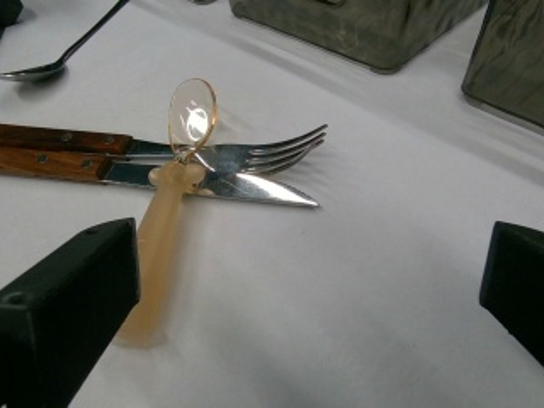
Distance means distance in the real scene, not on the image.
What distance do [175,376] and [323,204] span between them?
8.9 cm

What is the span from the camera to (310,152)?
18.4 cm

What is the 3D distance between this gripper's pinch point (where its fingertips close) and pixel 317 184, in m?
0.06

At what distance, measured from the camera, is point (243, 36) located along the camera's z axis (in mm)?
263

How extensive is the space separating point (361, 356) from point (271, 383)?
31 millimetres

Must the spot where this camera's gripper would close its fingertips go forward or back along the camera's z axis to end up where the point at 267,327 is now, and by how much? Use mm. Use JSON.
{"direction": "forward", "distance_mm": 20}

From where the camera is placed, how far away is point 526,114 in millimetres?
176

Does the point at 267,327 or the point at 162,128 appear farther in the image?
the point at 162,128

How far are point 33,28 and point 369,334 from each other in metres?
0.37

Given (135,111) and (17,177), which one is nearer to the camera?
(17,177)

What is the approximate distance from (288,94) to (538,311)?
170 mm

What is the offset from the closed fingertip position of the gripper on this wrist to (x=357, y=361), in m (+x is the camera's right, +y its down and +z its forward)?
(0.020, 0.045, 0.009)

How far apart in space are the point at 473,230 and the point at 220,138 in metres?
0.13

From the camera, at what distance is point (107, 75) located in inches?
10.03

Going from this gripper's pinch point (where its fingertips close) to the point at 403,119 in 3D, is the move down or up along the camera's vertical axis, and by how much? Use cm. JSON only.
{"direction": "up", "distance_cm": 5.0}

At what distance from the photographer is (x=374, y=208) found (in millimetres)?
158

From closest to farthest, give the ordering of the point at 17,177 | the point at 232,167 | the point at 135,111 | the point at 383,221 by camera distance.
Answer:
the point at 383,221, the point at 232,167, the point at 17,177, the point at 135,111

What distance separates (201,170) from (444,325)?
11.8 centimetres

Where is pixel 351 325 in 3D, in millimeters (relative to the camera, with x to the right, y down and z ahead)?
(28, 42, 129)

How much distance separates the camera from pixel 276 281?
143 millimetres

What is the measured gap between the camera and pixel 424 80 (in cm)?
20.6

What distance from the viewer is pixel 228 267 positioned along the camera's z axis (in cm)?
14.9

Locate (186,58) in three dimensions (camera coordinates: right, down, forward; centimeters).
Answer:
(-5.9, -10.0, 25.5)

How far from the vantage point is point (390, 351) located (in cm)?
12.2

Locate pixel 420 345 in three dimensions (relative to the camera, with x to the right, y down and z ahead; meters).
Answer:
(0.049, 0.047, 0.122)

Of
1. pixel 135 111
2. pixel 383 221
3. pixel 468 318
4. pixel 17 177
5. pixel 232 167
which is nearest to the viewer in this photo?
pixel 468 318

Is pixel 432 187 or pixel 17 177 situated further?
pixel 17 177
